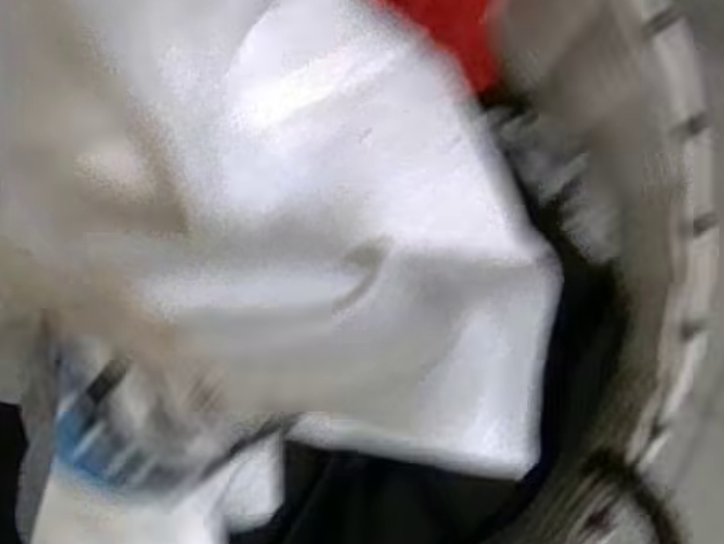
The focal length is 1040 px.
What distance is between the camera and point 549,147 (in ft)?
1.63

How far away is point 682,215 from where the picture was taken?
416 mm

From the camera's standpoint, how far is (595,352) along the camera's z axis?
16.43 inches

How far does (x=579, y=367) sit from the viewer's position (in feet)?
1.36

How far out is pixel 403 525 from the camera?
15.34 inches

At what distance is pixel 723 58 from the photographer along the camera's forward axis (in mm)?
803

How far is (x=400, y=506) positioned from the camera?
0.39 m
